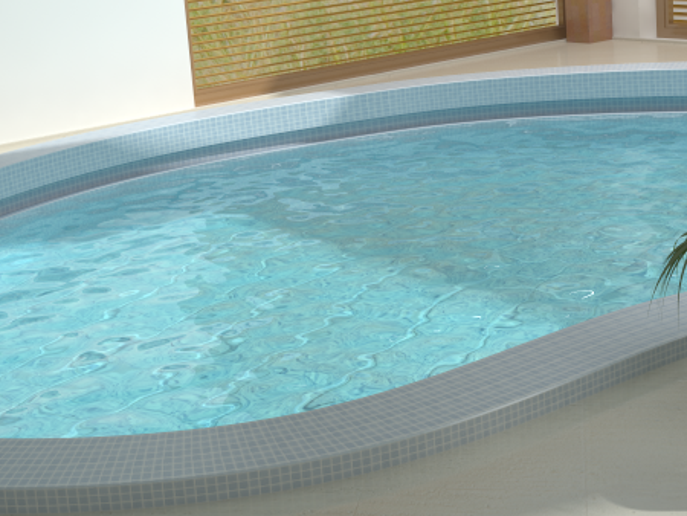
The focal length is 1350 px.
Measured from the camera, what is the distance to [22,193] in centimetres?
886

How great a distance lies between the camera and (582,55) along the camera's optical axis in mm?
11778

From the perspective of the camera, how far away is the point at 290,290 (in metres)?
6.66

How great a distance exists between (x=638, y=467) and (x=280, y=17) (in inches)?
573

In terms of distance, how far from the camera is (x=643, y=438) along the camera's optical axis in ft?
13.5

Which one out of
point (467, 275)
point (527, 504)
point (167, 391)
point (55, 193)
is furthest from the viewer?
point (55, 193)

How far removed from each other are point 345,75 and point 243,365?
619 cm

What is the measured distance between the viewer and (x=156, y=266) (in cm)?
726

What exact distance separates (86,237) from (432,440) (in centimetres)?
434

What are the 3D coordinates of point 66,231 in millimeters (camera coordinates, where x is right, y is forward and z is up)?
(-1687, 8170, 161)

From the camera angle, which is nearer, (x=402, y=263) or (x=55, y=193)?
(x=402, y=263)

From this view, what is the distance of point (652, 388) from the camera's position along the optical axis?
176 inches

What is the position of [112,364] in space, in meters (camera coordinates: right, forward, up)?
(-1.00, 5.83, -0.46)

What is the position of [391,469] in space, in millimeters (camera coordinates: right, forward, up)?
(137, 4025, -614)

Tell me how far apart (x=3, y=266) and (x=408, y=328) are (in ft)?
8.71

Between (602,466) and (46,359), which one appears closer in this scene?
(602,466)

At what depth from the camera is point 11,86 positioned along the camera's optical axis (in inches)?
379

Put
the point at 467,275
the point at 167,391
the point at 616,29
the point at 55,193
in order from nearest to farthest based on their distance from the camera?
1. the point at 167,391
2. the point at 467,275
3. the point at 55,193
4. the point at 616,29

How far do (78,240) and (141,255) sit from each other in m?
0.62

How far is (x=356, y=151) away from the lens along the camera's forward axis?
9813mm

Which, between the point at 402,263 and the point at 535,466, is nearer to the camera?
the point at 535,466

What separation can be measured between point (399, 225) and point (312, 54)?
34.8 feet

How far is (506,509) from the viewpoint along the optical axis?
12.3 feet
